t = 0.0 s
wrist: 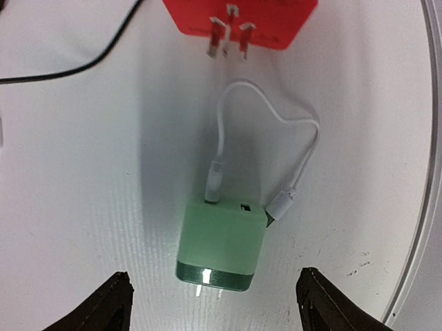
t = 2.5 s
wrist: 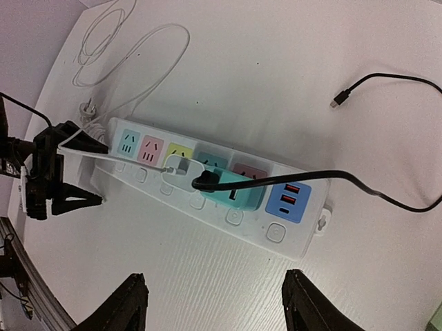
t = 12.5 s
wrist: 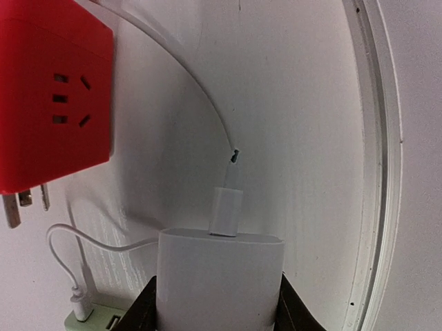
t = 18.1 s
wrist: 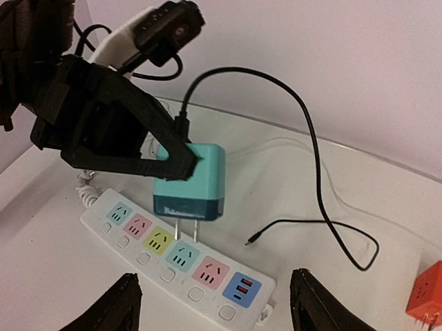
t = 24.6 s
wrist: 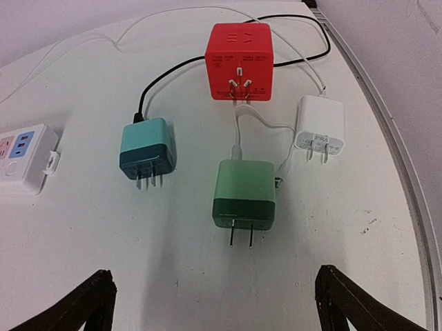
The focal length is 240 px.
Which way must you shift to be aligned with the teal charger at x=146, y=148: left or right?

left

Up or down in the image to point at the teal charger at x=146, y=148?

up

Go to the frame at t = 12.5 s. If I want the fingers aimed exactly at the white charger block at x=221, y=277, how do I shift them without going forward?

0.2 cm right, then 2.8 cm up

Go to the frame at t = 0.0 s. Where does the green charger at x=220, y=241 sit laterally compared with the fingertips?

0.3 cm right

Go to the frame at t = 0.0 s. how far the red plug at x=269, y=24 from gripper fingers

11.5 cm

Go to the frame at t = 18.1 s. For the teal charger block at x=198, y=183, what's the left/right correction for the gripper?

0.9 cm left

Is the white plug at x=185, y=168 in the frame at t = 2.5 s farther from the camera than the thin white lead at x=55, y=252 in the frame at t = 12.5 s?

yes

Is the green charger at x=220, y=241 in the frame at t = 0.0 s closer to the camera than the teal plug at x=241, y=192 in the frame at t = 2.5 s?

yes

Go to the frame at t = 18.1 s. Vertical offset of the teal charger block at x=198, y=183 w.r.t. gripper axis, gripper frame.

2.0 cm up

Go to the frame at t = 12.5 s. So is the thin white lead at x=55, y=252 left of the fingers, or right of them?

left

